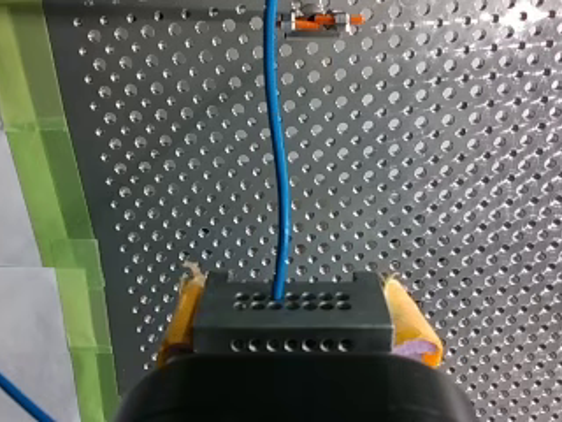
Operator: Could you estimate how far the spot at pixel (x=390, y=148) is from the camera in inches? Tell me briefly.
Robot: The depth is 16.5 inches.
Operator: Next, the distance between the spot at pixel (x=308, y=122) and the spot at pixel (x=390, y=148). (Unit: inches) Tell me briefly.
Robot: Estimated: 2.7 inches.
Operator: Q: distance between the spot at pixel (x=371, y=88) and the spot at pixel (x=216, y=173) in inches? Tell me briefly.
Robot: That's roughly 5.4 inches.
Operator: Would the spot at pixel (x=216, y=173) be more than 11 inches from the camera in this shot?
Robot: Yes
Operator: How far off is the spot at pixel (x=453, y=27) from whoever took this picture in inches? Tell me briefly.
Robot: Around 15.2 inches.
